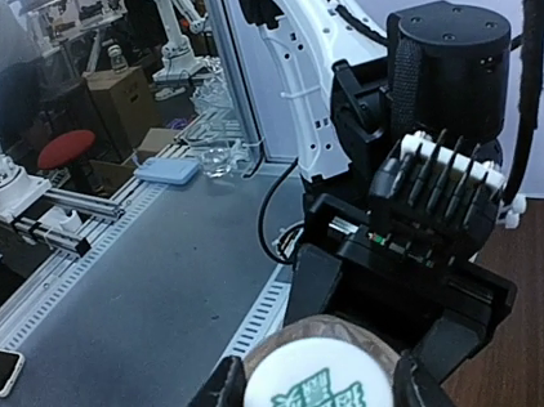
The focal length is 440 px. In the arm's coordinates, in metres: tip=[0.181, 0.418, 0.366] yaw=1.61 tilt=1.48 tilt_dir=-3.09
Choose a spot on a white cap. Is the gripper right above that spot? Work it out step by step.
White cap: pixel (320, 397)
Spot straight below the gripper: (320, 380)
Gap right in the picture: about 0.002 m
Gap up in the picture: about -0.015 m
Picture right, in the arm's axes = (cos(yaw), sin(yaw)) = (cos(1.61), sin(1.61)) = (-0.039, 0.999)
Picture up, in the arm's axes = (-sin(yaw), cos(yaw)) = (-0.999, -0.039)
Move = gap right * picture right + gap up * picture up = 0.002 * (-0.039, 0.999) + (-0.015) * (-0.999, -0.039) = (0.015, 0.003) m
Target = tip + move = (0.181, 0.418) + (0.015, 0.003) = (0.196, 0.421) m
Length of the move = sqrt(0.015^2 + 0.003^2) = 0.015 m
Lined up (within 0.02 m)? 0.015 < 0.02, so yes
